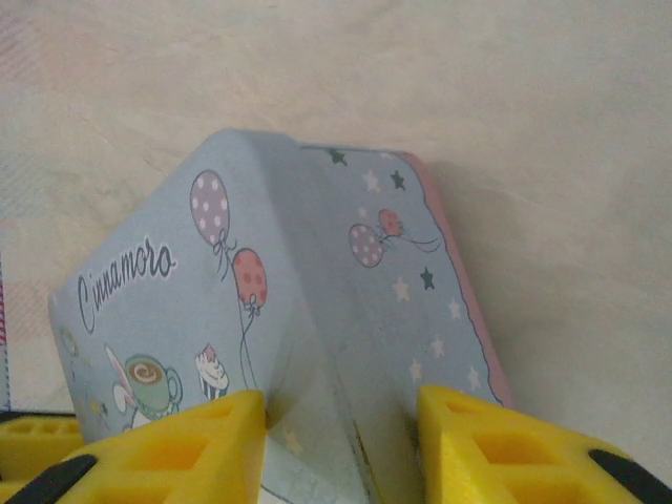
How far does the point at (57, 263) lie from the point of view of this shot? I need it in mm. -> 391 mm
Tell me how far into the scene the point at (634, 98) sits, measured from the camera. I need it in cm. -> 11.7 cm
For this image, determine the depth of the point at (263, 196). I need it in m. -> 0.087 m
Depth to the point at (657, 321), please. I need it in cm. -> 11.9 cm
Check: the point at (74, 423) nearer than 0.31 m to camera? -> yes
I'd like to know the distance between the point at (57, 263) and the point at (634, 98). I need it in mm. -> 446 mm
